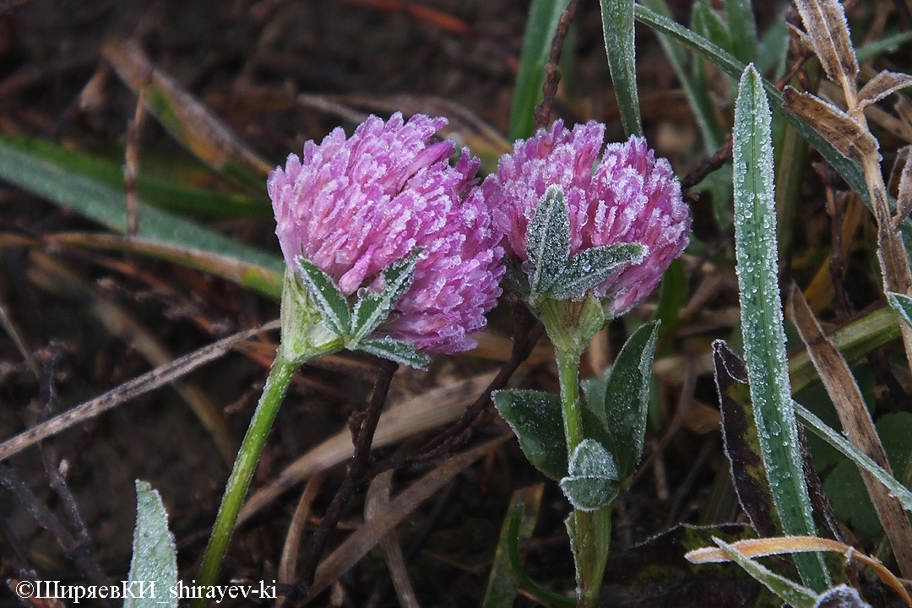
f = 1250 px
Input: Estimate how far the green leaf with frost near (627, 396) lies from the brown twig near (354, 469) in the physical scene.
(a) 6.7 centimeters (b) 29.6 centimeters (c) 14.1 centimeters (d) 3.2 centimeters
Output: d
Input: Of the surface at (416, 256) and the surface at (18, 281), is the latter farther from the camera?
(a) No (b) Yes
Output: b
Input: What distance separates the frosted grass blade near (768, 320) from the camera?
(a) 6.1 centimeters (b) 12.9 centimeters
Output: b
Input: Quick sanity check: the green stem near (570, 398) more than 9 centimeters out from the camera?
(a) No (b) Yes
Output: b
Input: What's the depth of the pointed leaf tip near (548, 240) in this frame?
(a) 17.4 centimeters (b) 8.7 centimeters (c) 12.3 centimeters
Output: c
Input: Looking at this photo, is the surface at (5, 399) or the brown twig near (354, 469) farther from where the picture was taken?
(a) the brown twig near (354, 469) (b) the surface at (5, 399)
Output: b
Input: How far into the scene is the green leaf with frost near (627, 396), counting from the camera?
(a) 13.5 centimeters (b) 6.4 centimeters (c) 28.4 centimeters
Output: a
